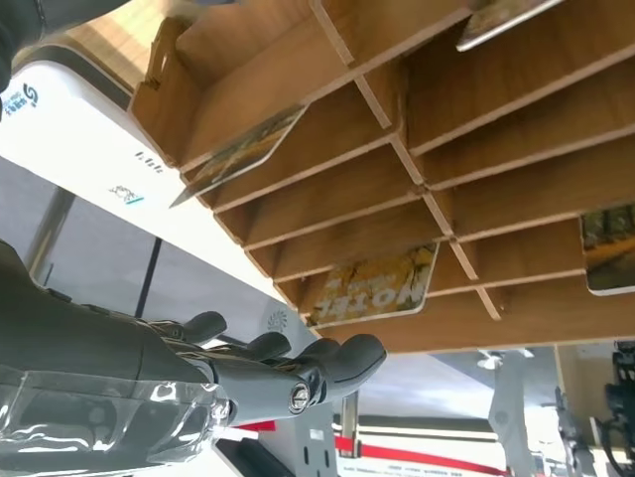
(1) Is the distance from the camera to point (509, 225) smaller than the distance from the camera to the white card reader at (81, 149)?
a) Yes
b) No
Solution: a
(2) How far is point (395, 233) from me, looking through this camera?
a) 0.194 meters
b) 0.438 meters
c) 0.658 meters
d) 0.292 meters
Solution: a
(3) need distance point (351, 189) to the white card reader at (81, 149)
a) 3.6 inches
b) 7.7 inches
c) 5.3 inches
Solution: b
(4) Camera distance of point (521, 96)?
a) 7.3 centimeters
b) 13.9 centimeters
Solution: b
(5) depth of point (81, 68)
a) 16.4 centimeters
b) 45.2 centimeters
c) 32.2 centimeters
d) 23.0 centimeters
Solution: d
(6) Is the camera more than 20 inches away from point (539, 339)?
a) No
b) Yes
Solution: a
